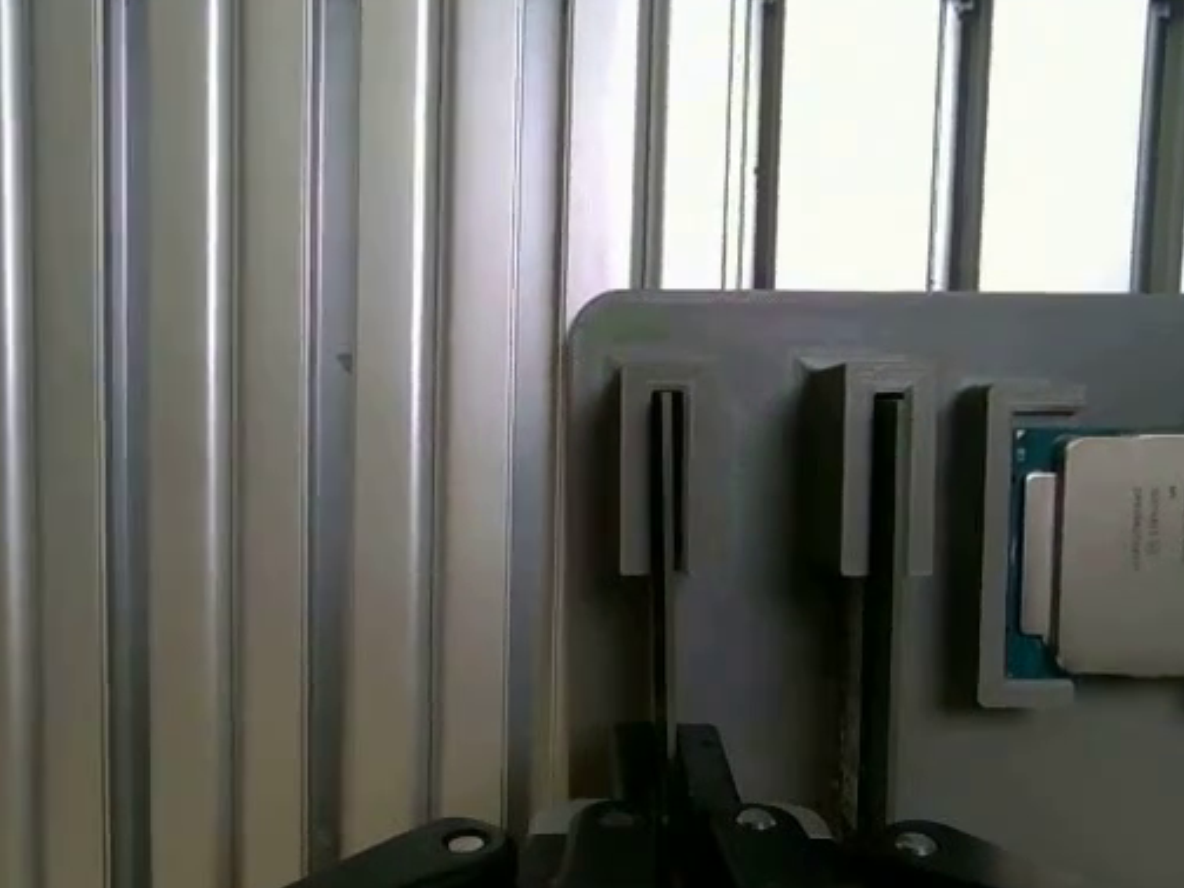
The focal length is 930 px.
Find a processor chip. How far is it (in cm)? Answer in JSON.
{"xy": [1166, 513], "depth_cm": 16.0}
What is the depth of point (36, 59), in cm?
17.6
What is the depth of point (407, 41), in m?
0.175
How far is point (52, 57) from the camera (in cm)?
17.6
